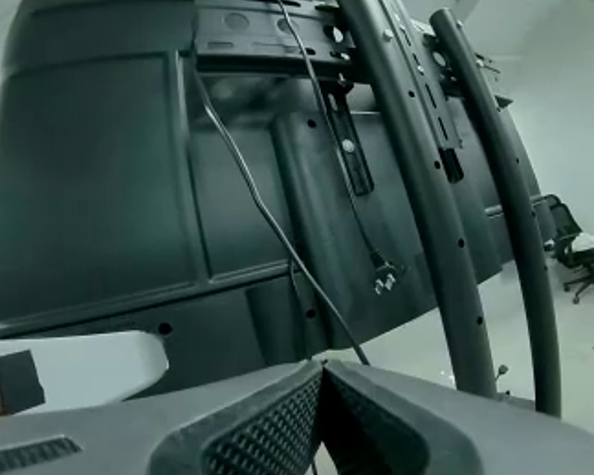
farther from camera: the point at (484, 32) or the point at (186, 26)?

point at (484, 32)

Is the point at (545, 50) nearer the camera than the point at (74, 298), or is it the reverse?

point at (74, 298)

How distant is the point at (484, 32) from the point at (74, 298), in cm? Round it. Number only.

336

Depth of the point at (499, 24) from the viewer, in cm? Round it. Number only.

184

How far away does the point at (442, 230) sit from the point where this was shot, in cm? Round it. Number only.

28

